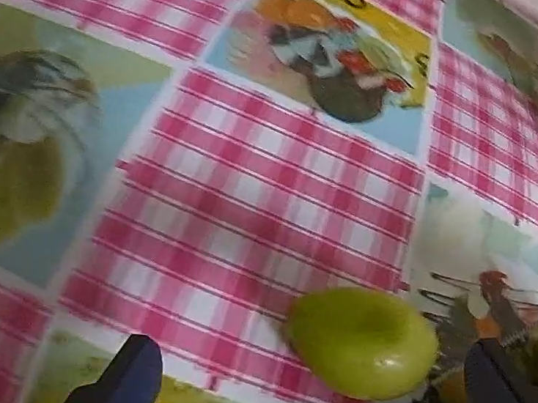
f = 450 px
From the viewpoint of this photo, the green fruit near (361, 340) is 13.9cm away.
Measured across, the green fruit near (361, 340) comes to 3.6cm.
